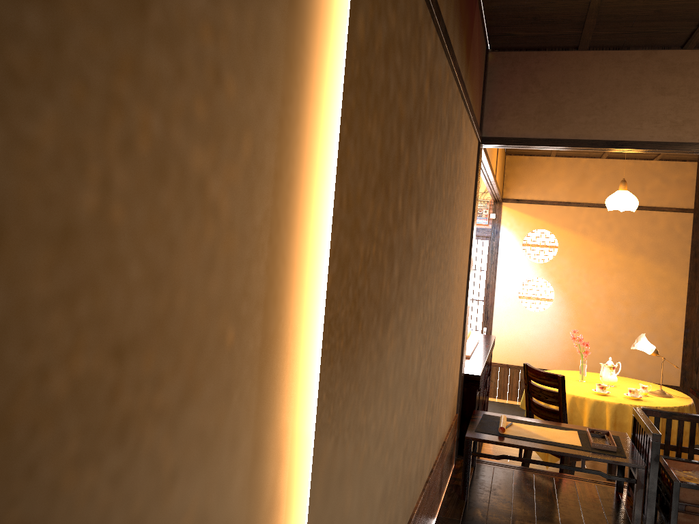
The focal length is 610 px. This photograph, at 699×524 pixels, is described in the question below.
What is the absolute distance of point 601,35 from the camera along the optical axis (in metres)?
3.44

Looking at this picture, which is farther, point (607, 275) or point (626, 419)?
point (607, 275)

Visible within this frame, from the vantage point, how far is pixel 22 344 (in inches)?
18.7

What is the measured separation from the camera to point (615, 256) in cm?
719

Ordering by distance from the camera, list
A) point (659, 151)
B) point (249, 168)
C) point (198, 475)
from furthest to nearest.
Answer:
point (659, 151)
point (249, 168)
point (198, 475)

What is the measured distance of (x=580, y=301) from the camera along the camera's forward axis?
7277 mm

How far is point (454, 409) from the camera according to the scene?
3.60 m

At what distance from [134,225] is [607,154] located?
717cm

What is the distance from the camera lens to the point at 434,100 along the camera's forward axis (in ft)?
6.61

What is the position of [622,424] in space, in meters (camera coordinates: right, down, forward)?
(2.11, 1.39, 4.67)

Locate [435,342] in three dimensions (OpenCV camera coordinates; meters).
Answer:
(0.36, 0.41, 2.51)

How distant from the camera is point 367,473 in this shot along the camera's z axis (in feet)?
4.86

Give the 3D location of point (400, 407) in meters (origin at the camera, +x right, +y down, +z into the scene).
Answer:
(0.16, 0.50, 1.85)

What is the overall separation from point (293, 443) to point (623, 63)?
3.35 m

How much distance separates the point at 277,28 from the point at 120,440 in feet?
2.03

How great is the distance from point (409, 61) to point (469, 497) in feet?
8.30

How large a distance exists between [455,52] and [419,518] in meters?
1.86

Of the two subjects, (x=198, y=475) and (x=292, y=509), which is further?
(x=292, y=509)

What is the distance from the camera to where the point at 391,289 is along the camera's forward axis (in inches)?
62.4

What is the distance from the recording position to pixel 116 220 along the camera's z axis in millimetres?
576

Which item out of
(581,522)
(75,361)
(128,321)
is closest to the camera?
(75,361)

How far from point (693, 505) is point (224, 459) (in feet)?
9.36

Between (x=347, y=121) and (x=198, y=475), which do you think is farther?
(x=347, y=121)
